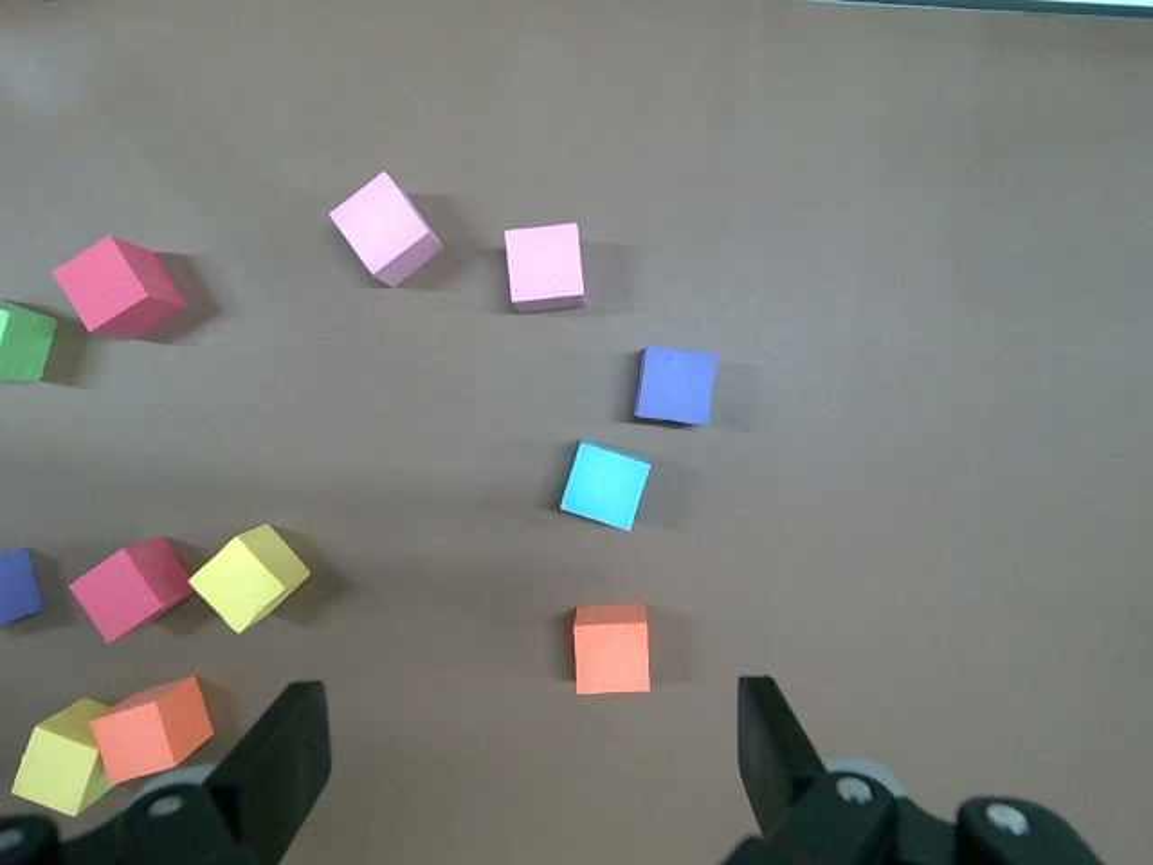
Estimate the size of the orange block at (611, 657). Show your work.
Real size ≈ 7.5 cm
Endpoints: (610, 604), (613, 692)
Size in pixels = sqrt((613 - 610)^2 + (692 - 604)^2) = 88 px
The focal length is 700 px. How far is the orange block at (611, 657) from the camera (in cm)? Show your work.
Distance from the camera = focal length * real size / size in pixels = 700 * 7.5 / 88 = 59.7 cm
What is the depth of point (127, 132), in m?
0.633
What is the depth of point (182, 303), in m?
0.633
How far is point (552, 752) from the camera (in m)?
0.648
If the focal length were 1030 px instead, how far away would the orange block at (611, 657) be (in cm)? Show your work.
Distance from the camera = focal length * real size / size in pixels = 1030 * 7.5 / 88 = 87.8 cm
